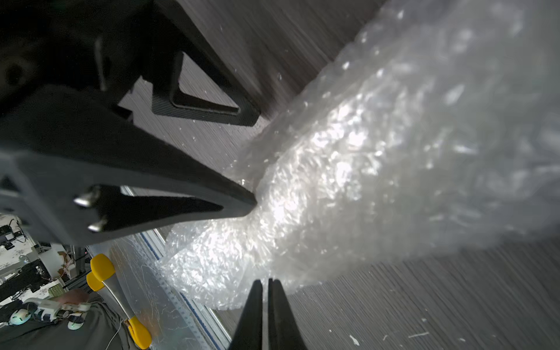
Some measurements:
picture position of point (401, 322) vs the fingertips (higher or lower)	Lower.
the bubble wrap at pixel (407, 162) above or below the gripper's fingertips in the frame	Above.
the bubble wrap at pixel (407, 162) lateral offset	Right: 4 centimeters.
